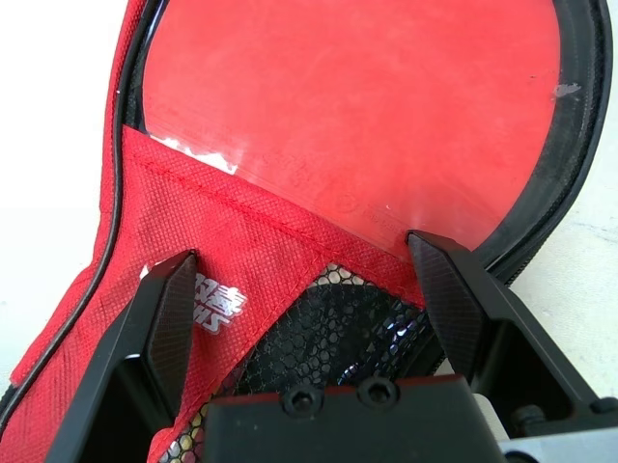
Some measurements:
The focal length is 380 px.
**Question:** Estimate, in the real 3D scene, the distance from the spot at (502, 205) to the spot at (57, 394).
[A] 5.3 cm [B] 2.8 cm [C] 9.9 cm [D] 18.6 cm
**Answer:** D

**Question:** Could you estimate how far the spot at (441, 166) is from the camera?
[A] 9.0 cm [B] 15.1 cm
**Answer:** B

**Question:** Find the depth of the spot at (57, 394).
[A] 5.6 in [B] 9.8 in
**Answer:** A

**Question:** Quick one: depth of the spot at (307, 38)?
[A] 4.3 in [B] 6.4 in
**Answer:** B

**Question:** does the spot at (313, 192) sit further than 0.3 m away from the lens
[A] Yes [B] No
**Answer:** B

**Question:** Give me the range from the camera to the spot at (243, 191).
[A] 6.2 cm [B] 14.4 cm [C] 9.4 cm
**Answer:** B

